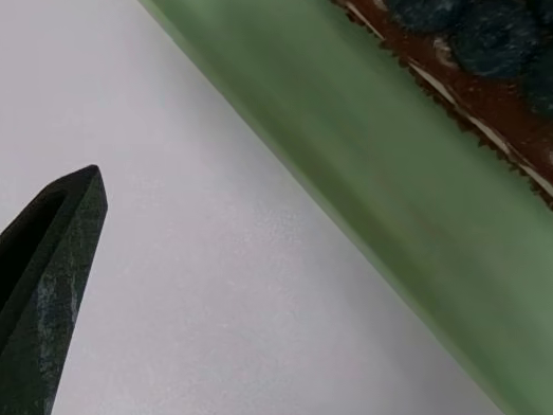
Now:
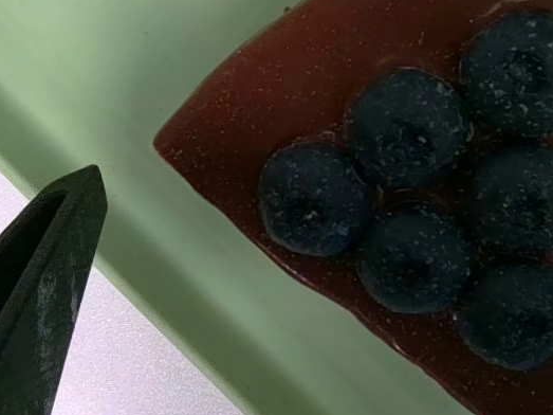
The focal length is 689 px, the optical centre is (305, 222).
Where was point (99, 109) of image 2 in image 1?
out of view
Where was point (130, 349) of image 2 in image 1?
[231, 179]
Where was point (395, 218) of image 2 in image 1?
out of view
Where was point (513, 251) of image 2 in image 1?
out of view
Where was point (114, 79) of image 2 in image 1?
out of view
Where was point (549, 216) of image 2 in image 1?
out of view
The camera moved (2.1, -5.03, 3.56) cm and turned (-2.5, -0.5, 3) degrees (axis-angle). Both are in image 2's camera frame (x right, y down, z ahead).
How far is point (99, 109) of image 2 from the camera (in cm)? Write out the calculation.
Match in image 1: out of view, so can't triangulate
Estimated depth ~ 15.0 cm
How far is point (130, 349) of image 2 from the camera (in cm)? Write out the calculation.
Match in image 1: (231, 179)
Lens distortion: small
Corrected for the turn = (231, 179) rotated by (2.5, 0.5, -3) degrees = (234, 153)
Disparity in y = 153 - 349 = -196 px
Pixels from centre = 153 - 222 = -69 px
Depth = (focal length * move down - pixels from centre * move ahead) / disparity = (689 * (-5.03) - (-69) * 3.56) / (-196) = (-3465.67 - (-245.64)) / (-196) = -3220.03 / (-196) = 16.4 cm
